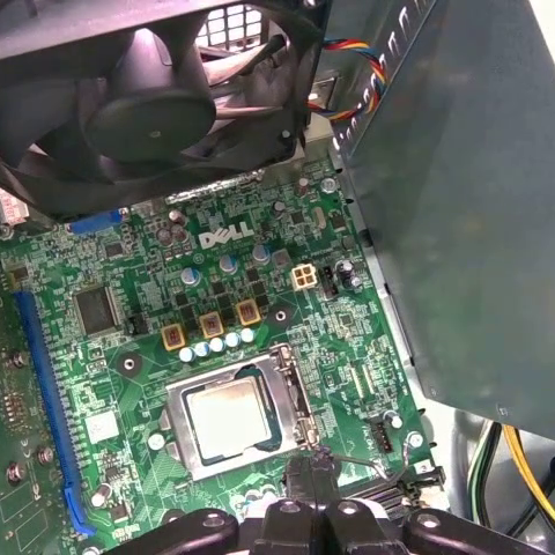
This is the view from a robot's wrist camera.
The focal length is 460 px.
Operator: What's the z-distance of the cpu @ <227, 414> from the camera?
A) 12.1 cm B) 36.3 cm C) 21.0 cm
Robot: C)
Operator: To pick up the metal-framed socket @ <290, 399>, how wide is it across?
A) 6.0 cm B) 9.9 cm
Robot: A)
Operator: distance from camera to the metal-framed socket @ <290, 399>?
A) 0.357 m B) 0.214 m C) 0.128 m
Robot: B)
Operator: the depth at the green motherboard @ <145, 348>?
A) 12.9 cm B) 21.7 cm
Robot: B)
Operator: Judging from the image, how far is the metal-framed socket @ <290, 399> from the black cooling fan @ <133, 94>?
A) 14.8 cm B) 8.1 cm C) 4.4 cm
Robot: A)
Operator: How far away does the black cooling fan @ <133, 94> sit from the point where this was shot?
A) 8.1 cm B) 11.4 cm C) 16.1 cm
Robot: B)
